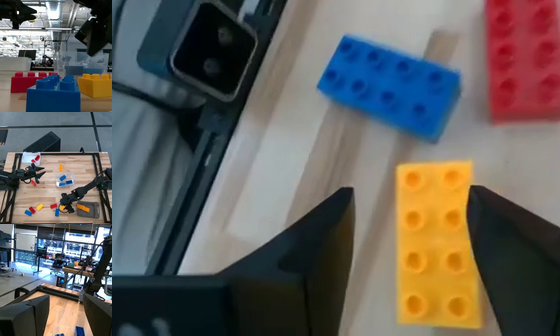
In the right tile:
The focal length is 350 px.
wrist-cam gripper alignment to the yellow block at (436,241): Right: 1.2 cm; down: 2.9 cm
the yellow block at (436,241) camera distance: 13.8 cm
